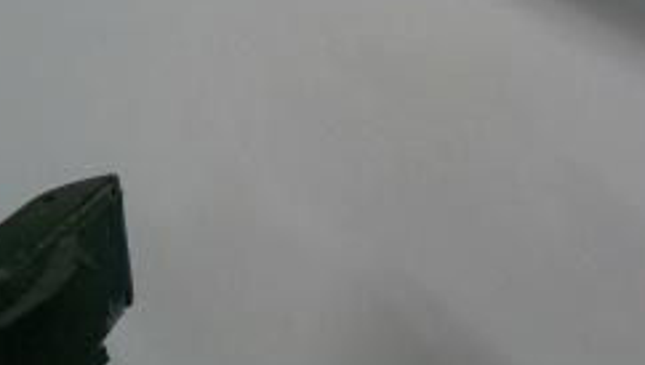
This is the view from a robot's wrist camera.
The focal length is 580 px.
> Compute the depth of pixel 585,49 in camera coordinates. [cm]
19
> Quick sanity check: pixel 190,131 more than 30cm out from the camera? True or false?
False
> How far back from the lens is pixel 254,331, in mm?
148
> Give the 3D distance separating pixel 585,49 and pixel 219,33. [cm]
13
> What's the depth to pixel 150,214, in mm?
166
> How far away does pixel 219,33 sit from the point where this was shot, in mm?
201
